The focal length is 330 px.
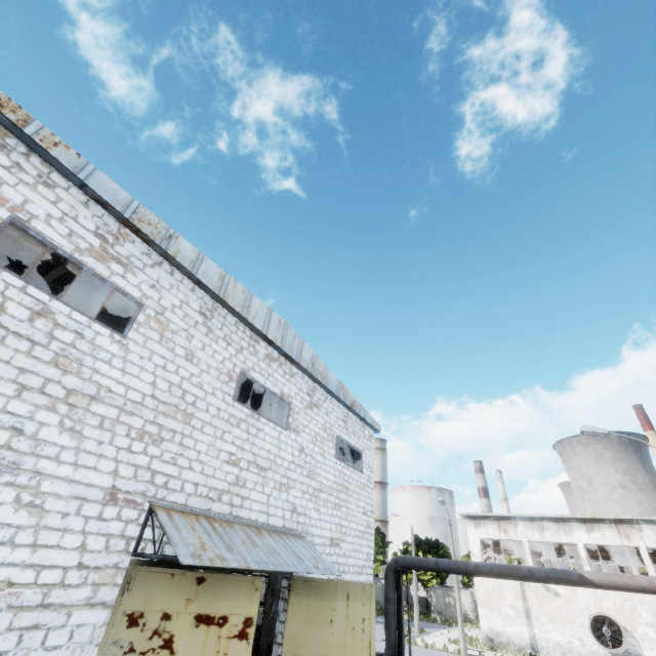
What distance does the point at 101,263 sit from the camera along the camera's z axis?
750 centimetres

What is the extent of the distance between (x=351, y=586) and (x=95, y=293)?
12.7 meters

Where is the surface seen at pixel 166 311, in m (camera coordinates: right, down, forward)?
(-4.27, -0.45, 8.68)

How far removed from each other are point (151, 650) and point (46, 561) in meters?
2.67

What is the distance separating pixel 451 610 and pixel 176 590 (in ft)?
175

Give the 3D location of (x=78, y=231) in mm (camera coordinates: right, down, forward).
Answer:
(-5490, -2131, 7215)

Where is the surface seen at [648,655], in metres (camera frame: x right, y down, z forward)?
(22.63, 23.14, 23.17)

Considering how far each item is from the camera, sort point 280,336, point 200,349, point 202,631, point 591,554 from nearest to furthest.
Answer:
1. point 202,631
2. point 200,349
3. point 280,336
4. point 591,554

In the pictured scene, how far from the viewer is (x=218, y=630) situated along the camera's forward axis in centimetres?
682

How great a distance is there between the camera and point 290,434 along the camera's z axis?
12031mm

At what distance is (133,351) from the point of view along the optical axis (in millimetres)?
7668

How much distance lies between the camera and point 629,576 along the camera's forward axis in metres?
13.0

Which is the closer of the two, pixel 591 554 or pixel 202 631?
pixel 202 631

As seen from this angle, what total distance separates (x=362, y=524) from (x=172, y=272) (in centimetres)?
1348

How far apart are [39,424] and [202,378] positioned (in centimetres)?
371

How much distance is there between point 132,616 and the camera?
6.29 meters

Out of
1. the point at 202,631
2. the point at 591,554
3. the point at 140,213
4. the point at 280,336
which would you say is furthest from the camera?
the point at 591,554

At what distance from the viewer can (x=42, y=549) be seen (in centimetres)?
552

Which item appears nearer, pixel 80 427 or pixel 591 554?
pixel 80 427

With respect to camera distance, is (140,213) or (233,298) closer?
(140,213)

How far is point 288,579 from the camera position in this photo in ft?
33.9

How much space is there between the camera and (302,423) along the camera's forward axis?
12844mm

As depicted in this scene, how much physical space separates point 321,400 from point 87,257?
998 cm
